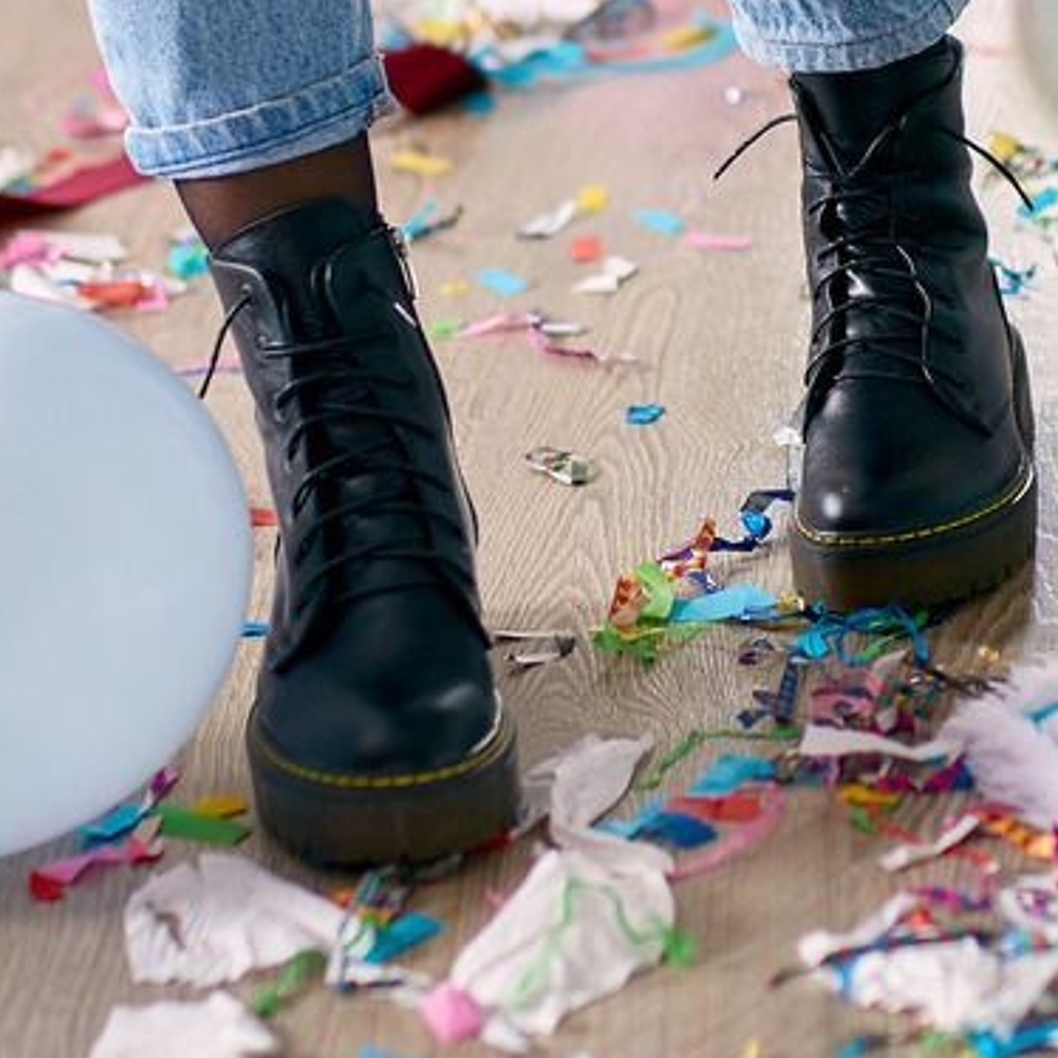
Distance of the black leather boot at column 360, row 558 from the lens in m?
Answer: 1.88 metres
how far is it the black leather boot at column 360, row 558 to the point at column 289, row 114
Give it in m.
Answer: 0.15 metres
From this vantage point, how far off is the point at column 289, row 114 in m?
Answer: 1.90 metres
